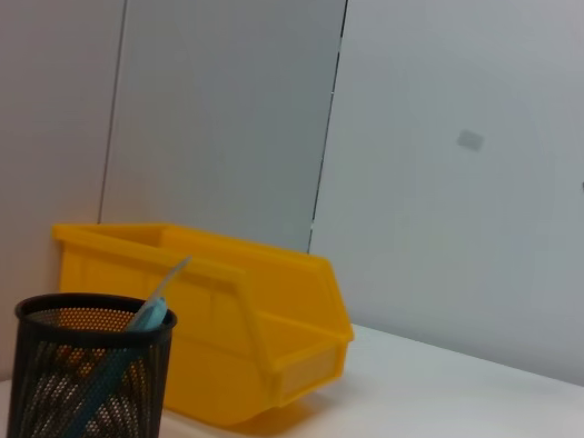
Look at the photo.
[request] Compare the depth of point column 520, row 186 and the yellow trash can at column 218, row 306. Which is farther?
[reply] Point column 520, row 186
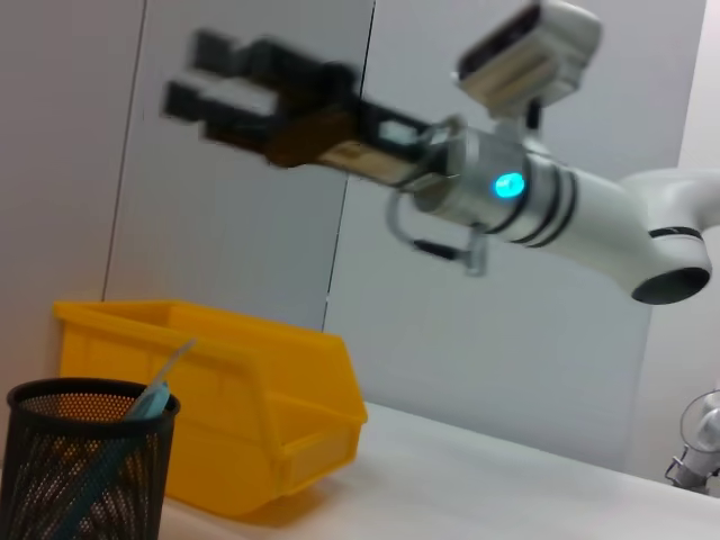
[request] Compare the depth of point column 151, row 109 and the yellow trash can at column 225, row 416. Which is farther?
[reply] Point column 151, row 109
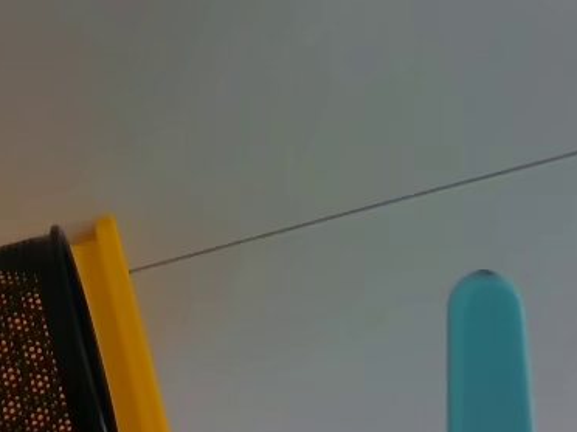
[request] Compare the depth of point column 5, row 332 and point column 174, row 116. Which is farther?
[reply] Point column 174, row 116
